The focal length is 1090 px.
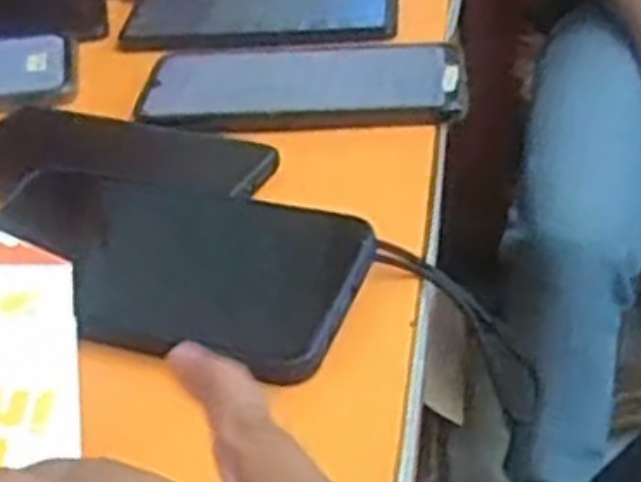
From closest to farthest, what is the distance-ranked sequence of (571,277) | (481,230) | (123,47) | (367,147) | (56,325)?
(56,325) < (367,147) < (123,47) < (571,277) < (481,230)

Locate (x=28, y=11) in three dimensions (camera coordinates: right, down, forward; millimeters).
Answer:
(-189, -148, 708)

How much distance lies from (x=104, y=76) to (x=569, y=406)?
772 mm

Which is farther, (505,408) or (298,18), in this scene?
(505,408)

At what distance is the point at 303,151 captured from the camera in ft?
1.79

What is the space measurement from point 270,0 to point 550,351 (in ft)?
2.10

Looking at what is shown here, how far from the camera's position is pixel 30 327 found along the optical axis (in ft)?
1.15

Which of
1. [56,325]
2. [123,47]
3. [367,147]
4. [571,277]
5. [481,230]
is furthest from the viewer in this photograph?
[481,230]

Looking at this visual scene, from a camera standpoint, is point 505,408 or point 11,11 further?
point 505,408

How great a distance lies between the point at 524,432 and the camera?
123.5cm

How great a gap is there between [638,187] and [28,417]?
0.89 metres

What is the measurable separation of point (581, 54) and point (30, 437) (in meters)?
1.00

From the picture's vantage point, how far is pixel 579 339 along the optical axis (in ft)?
3.85

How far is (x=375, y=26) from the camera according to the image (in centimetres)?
64.5

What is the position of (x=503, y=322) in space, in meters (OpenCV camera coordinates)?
(0.200, 0.089, 1.201)

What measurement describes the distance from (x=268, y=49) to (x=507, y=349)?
2.214 ft

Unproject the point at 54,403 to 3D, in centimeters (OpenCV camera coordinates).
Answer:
(-8.3, 5.1, 33.9)

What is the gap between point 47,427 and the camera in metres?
0.33

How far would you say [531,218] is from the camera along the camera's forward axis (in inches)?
44.76

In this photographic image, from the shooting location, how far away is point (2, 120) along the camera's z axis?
57.8 cm

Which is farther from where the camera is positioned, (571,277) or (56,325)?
(571,277)

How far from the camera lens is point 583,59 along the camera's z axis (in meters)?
1.22

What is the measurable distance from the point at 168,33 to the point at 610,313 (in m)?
0.65
